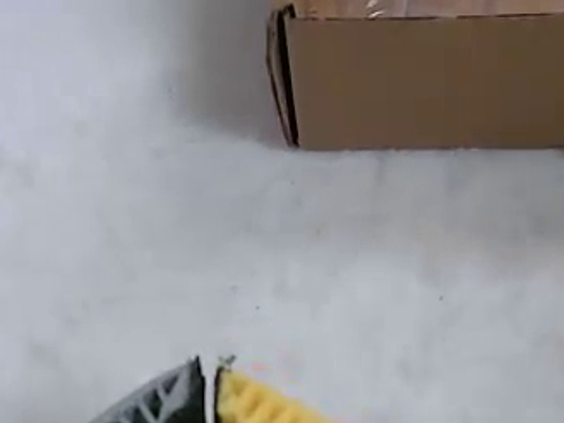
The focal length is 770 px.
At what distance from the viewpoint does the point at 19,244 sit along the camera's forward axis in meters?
0.207

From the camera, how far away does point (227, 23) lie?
245 mm

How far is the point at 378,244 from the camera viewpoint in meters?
0.199

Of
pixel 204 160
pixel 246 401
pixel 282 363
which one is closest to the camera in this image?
pixel 246 401

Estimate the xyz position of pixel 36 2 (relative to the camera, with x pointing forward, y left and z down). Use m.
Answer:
(0.257, 0.081, -0.069)

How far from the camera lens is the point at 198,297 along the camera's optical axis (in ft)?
0.639

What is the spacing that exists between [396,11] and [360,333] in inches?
4.00

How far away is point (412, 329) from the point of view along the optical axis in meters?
0.186

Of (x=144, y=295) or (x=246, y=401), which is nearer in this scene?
(x=246, y=401)

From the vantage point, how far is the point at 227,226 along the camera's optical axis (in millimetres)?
205

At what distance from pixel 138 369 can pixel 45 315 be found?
1.16 inches

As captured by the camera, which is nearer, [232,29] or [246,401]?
[246,401]

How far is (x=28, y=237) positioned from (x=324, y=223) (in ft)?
0.264

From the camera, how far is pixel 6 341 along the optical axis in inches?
7.56

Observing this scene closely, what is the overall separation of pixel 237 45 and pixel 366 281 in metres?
0.090

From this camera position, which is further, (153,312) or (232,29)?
(232,29)

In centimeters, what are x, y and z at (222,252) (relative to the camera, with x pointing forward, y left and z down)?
(20.1, 1.6, 1.1)

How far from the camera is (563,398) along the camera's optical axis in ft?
0.574

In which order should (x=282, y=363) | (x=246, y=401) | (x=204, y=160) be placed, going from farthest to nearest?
1. (x=204, y=160)
2. (x=282, y=363)
3. (x=246, y=401)

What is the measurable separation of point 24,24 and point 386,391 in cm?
16.5

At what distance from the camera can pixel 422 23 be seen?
0.554 ft

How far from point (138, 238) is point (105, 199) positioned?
17mm

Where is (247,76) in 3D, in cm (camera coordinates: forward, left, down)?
(23.2, 1.0, -4.0)
